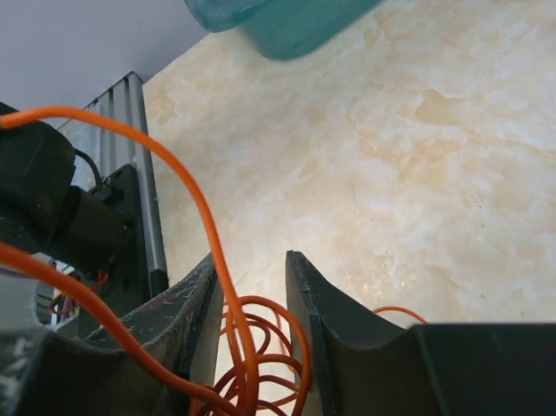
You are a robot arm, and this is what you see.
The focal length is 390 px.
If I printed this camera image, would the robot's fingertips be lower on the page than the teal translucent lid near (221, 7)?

yes

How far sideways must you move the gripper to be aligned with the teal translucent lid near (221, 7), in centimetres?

3.5 centimetres left

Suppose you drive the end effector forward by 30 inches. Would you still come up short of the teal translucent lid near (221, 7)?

no

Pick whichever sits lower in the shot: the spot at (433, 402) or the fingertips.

the spot at (433, 402)

